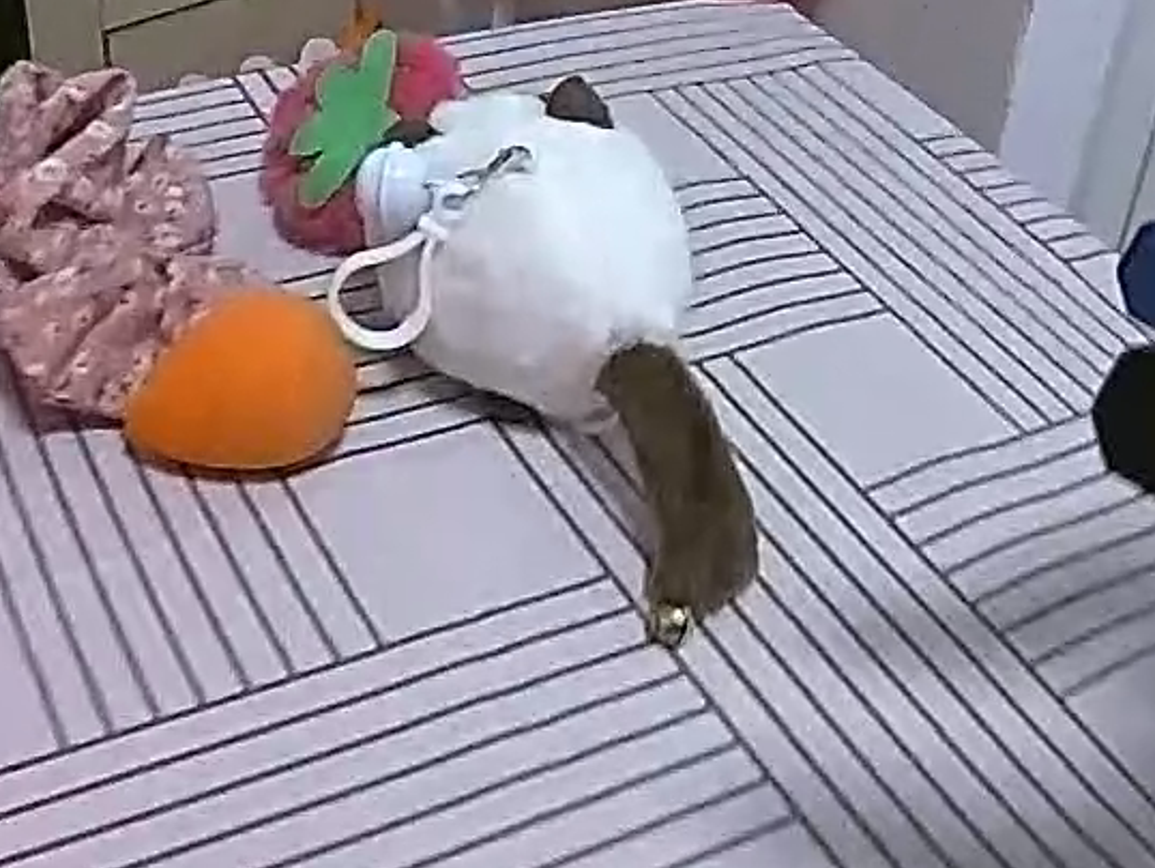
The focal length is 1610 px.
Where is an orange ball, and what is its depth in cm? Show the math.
Position in the image: (256, 385)
Edges: (201, 469), (310, 304)
Span in the image = √((310 - 201)² + (469 - 304)²) = 198 px
True span ≈ 4.5 cm
Depth = focal length · true span / span in the image = 1610 · 4.5 / 198 = 36.6 cm
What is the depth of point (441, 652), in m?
0.339
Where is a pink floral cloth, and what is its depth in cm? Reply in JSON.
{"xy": [101, 269], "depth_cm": 36.2}
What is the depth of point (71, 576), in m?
0.346
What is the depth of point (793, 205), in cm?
48.3
